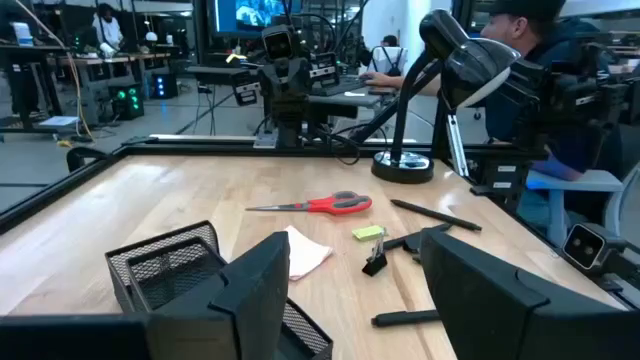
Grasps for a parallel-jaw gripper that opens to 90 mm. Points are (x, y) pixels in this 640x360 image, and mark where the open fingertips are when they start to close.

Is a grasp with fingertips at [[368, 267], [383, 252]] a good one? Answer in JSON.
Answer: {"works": false, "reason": "too_narrow"}

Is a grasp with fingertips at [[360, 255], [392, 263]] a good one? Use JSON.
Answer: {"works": true}

